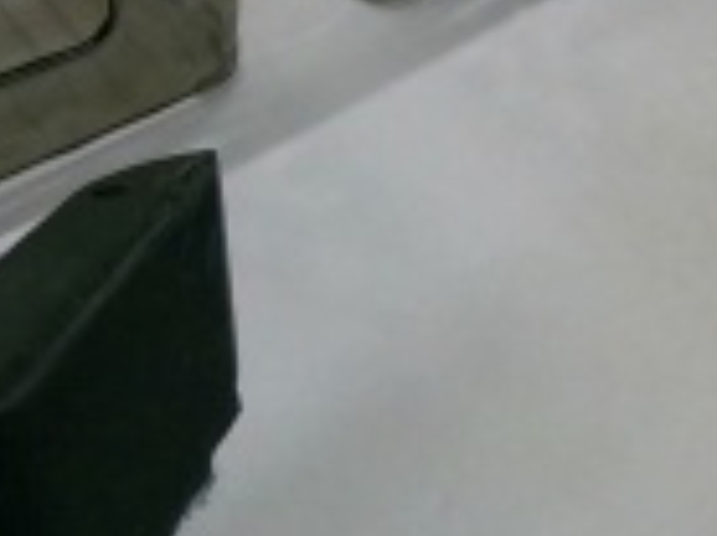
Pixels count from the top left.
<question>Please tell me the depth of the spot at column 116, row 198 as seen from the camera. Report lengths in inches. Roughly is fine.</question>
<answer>4 inches</answer>
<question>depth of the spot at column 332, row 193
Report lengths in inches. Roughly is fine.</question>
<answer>10 inches</answer>
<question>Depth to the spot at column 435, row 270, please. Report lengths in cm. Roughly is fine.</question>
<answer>26 centimetres</answer>
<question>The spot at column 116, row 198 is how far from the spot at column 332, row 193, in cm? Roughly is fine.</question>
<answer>17 centimetres</answer>
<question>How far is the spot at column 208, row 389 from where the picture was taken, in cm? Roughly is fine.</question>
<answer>10 centimetres</answer>
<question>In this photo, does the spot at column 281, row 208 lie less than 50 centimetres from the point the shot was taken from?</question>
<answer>yes</answer>
